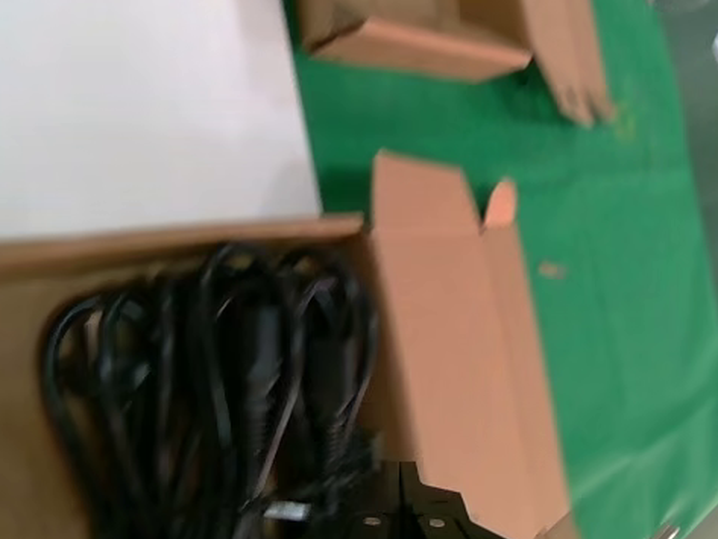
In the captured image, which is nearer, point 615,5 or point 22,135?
point 22,135

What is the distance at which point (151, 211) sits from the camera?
0.954ft

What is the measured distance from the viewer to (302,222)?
11.02 inches

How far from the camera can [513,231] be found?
48.7cm

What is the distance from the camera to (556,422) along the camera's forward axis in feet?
1.60

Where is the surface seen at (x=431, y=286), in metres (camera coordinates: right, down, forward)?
(0.045, 0.010, 0.366)

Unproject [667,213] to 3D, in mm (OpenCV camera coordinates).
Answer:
(354, -65, 675)

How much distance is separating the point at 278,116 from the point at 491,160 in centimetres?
20.8

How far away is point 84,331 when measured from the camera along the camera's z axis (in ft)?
0.84

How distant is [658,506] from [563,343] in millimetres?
206

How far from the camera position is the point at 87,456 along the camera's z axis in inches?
9.87

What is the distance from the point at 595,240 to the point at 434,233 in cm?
26.0

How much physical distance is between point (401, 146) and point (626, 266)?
311 mm

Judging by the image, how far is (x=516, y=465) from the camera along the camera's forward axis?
436mm

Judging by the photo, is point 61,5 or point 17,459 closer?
point 17,459

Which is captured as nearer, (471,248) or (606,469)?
(471,248)

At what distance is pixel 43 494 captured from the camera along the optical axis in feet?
0.80
